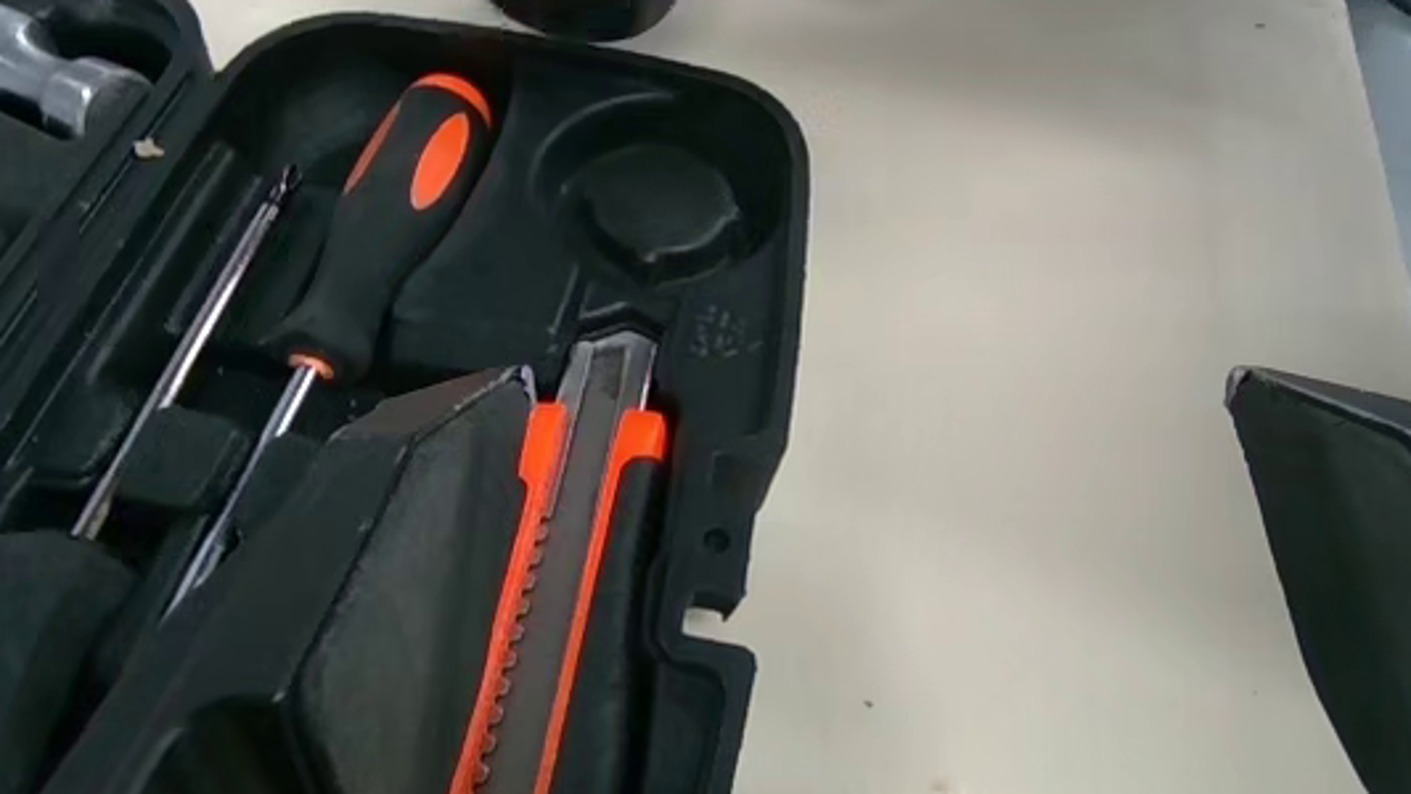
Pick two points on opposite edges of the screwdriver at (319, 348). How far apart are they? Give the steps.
Real span ≈ 1.9 cm
Edge pixels: (281, 327), (362, 372)
Span in the image = √((362 - 281)² + (372 - 327)²) = 93 px
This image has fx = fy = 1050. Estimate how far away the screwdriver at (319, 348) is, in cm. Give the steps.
Depth = focal length × real span / span in the image = 1050 × 1.9 / 93 = 21.5 cm
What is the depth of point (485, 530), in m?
0.090
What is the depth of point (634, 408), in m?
0.204
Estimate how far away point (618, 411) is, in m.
0.204
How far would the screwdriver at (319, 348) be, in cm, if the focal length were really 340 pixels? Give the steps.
Depth = focal length × real span / span in the image = 340 × 1.9 / 93 = 6.9 cm
